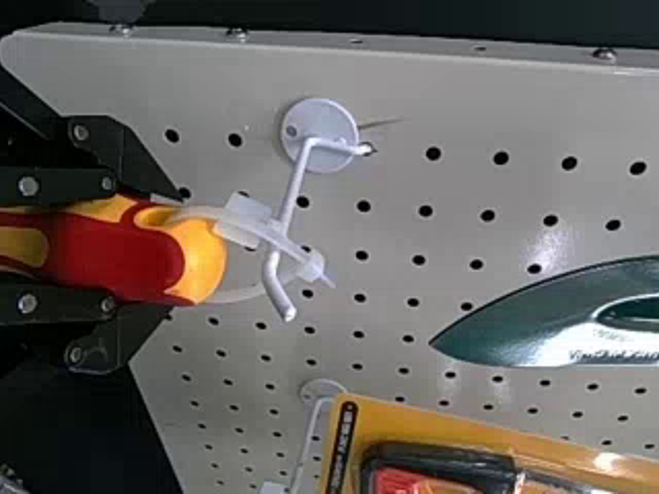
What is the depth separation between the spot at pixel <474, 350> and the spot at pixel <167, 155>, the farther of the two? (Unit: millimetres) -> Around 91 millimetres
Please report the distance between the lens and the spot at pixel <433, 62>. (Unit: millimetres) -> Around 168 millimetres
The spot at pixel <400, 252>: less than 100 millimetres from camera? (Y/N) -> N
Work out how far the spot at pixel <540, 112> is from the camera's viewpoint. (Unit: millimetres) -> Around 172 millimetres
Let me know whether the spot at pixel <540, 287> is farther from the camera than 60 millimetres. (Y/N) -> Y
Estimate the distance between the camera and the spot at pixel <256, 311>. (Unit: millimetres) -> Around 262 millimetres
